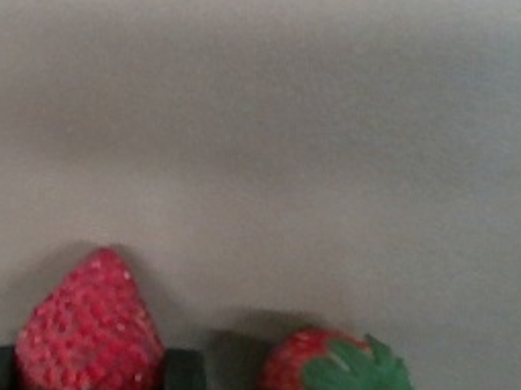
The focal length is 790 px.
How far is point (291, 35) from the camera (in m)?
0.15
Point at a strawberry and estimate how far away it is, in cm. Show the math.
Location: (88, 352)
Endpoints: (17, 364), (162, 353)
Apparent span = √((162 − 17)² + (364 − 353)²) = 145 px
Real span ≈ 2.7 cm
Depth = focal length × real span / apparent span = 790 × 2.7 / 145 = 14.7 cm
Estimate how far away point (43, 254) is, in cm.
16.4
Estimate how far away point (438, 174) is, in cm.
16.4
